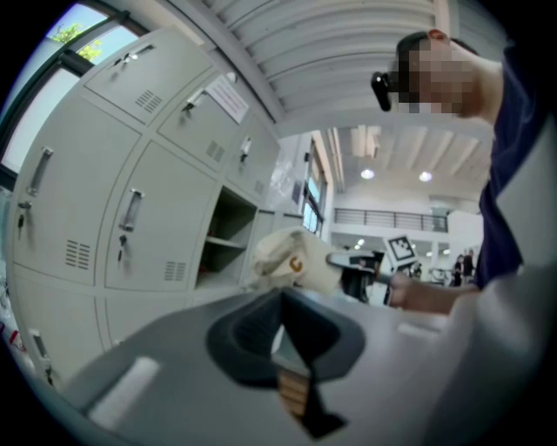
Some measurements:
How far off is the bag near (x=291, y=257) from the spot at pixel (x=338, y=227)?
6173 millimetres

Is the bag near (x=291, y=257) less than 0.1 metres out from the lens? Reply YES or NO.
NO

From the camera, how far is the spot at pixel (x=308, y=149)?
2624 millimetres

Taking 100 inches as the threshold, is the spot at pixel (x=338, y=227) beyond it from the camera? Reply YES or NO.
YES

